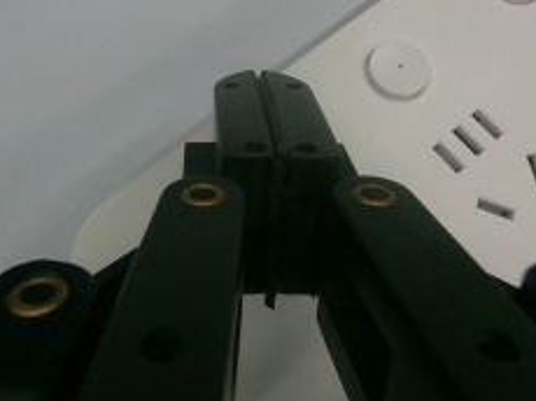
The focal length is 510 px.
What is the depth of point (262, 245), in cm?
8.6
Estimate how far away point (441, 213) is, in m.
0.108
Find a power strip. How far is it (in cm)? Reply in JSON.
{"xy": [511, 82], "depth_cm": 11.8}
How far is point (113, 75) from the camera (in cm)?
15.3
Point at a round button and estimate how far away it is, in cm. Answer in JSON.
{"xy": [397, 66], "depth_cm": 11.7}
